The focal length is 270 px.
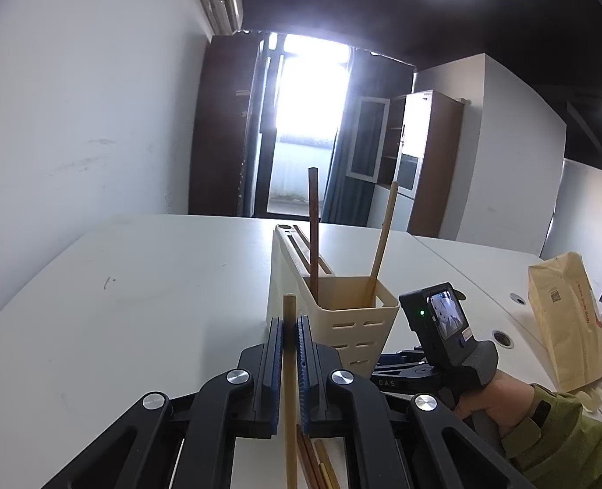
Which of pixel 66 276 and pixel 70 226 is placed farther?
pixel 70 226

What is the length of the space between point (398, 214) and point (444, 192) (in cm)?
51.0

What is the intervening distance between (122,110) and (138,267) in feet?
2.39

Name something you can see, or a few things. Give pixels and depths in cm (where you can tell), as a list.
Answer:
- yellow paper bag (565, 317)
- cream utensil holder (341, 317): 19.0 cm
- light chopstick (382, 239)
- white table (131, 300): 39.3 cm
- pale chopstick (291, 409)
- dark chopstick (313, 230)

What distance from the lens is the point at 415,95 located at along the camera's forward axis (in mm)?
2139

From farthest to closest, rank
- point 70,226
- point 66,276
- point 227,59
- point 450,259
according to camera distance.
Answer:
point 227,59 → point 450,259 → point 70,226 → point 66,276

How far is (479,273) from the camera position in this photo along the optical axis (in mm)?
757

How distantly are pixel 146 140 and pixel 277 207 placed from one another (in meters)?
2.36

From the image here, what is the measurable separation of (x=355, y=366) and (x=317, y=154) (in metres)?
3.21

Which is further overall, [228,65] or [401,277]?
[228,65]

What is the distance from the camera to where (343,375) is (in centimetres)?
7.8

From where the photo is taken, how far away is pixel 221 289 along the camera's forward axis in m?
0.48

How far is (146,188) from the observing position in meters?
1.19

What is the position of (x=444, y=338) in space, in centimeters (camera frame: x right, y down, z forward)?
(12.7, 7.9, 20.0)

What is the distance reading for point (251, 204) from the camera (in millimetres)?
3185

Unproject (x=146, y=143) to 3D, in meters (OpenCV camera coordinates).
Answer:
(-0.744, -0.512, 1.098)

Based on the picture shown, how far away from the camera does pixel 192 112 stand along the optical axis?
177.9 cm

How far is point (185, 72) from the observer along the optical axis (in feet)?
4.57
